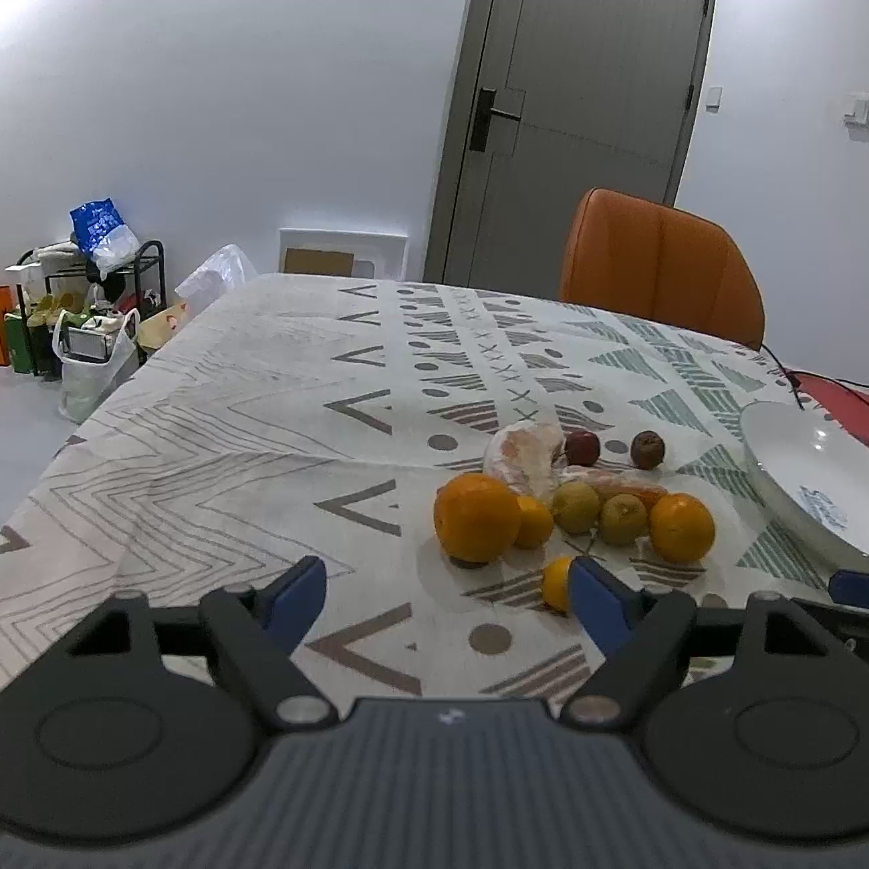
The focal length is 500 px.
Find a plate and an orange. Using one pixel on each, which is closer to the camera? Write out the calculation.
Plate: pixel (823, 484), depth ≈ 34.2 cm
Orange: pixel (474, 511), depth ≈ 21.7 cm
Depths: 21.7 < 34.2
Closer to the camera: orange
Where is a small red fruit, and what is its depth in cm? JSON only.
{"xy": [582, 444], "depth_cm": 30.6}
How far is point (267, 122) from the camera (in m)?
1.355
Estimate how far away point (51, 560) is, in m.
0.176
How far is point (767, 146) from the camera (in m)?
1.072
